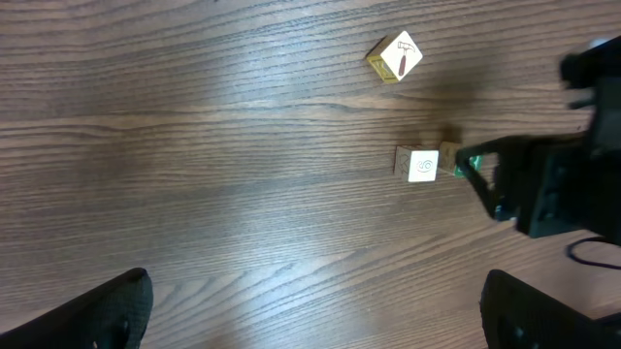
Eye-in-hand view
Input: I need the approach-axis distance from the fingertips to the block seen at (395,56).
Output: 212 mm
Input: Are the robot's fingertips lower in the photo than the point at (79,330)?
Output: no
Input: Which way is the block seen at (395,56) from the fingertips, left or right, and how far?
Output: 71 mm to the right
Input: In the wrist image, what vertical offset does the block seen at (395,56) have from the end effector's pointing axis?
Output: 45 mm up
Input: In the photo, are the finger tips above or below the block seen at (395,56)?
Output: below
